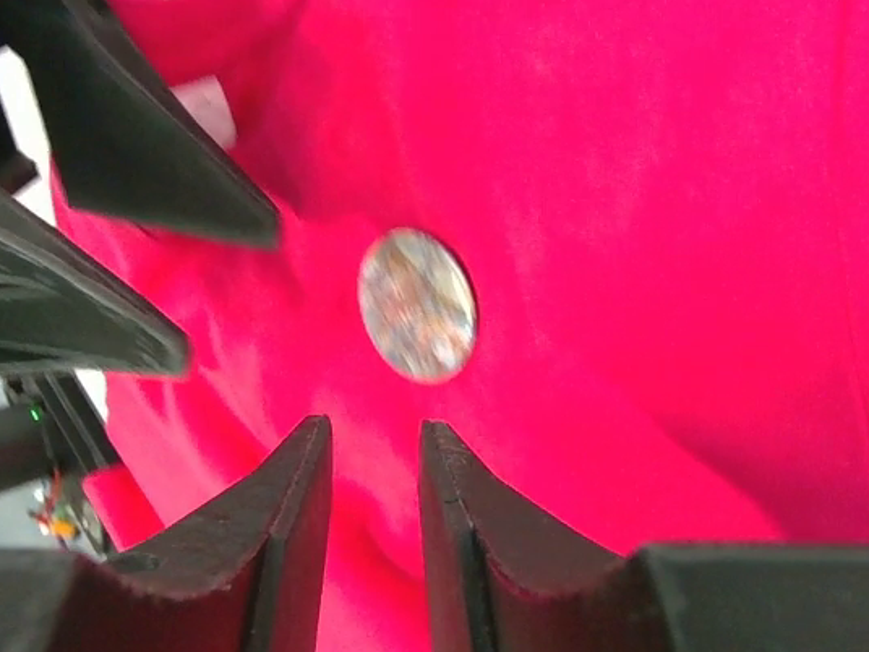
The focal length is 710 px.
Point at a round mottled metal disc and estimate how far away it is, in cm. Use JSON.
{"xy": [419, 305], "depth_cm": 19.9}
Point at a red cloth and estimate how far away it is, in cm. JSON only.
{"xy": [733, 158], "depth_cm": 13.0}
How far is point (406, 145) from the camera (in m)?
0.19
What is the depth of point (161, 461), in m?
0.38
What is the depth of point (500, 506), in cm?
9.3
